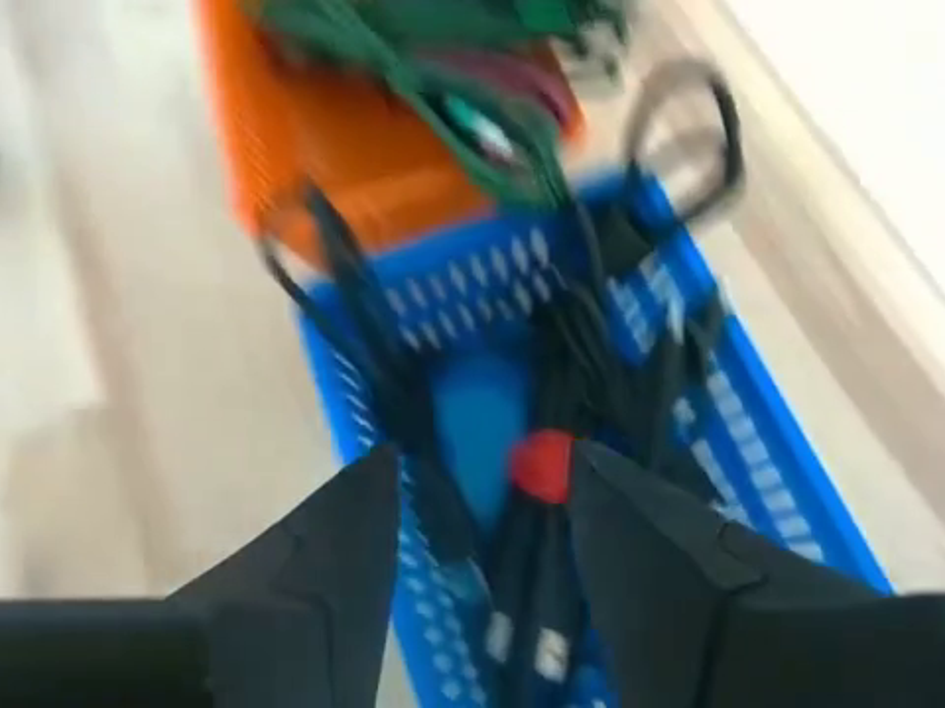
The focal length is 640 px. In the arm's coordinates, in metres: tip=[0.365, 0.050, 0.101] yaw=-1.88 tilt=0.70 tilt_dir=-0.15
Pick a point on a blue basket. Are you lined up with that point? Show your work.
Blue basket: at (469, 276)
Going straight down, the gripper lands at: (502, 515)
Offset right in the picture ≈ -0.008 m
Offset up in the picture ≈ 0.073 m
Picture right, in the arm's axes = (cos(yaw), sin(yaw)) = (cos(-1.88), sin(-1.88)) = (-0.304, -0.953)
Picture up, in the arm's axes = (-sin(yaw), cos(yaw)) = (0.953, -0.304)
Move = offset right * picture right + offset up * picture up = -0.008 * (-0.304, -0.953) + 0.073 * (0.953, -0.304) = (0.072, -0.015) m
Goal = tip + move = (0.365, 0.050) + (0.072, -0.015) = (0.437, 0.035) m
Distance to move = sqrt(0.072^2 + (-0.015)^2) = 0.074 m
Lined up (within 0.02 m)? 0.074 >= 0.02, so no
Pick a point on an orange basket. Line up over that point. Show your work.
Orange basket: at (312, 124)
Going straight down, the gripper lands at: (502, 515)
Offset right in the picture ≈ -0.076 m
Offset up in the picture ≈ 0.167 m
Picture right, in the arm's axes = (cos(yaw), sin(yaw)) = (cos(-1.88), sin(-1.88)) = (-0.304, -0.953)
Picture up, in the arm's axes = (-sin(yaw), cos(yaw)) = (0.953, -0.304)
Move = offset right * picture right + offset up * picture up = -0.076 * (-0.304, -0.953) + 0.167 * (0.953, -0.304) = (0.182, 0.022) m
Goal = tip + move = (0.365, 0.050) + (0.182, 0.022) = (0.547, 0.072) m
Distance to move = sqrt(0.182^2 + 0.022^2) = 0.183 m
Already lined up (within 0.02 m)? 0.183 >= 0.02, so no
